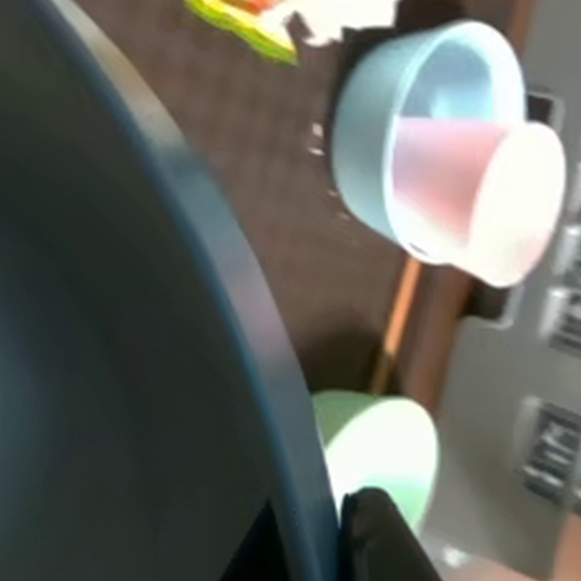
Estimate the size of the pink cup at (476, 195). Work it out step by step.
Real span ≈ 6.9 cm
Endpoints: (473, 272), (480, 120)
Span in pixels = sqrt((480 - 473)^2 + (272 - 120)^2) = 152 px
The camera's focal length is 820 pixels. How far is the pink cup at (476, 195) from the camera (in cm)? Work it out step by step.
Depth = focal length * real span / span in pixels = 820 * 6.9 / 152 = 37.2 cm
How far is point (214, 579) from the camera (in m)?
0.109
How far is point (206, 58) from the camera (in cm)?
33.6
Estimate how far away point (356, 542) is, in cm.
7.7
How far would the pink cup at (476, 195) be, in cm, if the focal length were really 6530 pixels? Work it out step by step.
Depth = focal length * real span / span in pixels = 6530 * 6.9 / 152 = 296.4 cm
